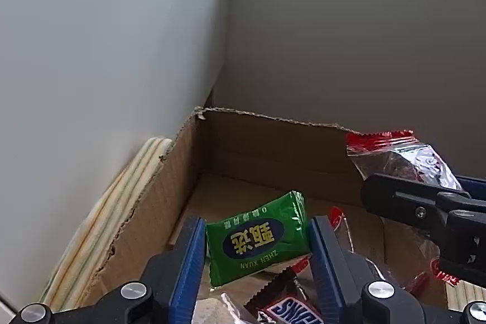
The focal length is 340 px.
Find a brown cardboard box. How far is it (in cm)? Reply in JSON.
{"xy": [227, 162], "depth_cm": 26.9}
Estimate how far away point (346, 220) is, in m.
0.25
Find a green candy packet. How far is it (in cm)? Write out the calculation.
Pixel: (246, 243)
Endpoints: (246, 212), (266, 267)
Size in pixels = √((266 - 246)² + (267 - 212)²) = 59 px
Actual size ≈ 2.0 cm
Depth = focal length · actual size / size in pixels = 340 · 2.0 / 59 = 11.5 cm
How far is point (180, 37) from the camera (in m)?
0.39
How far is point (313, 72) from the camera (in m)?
0.70
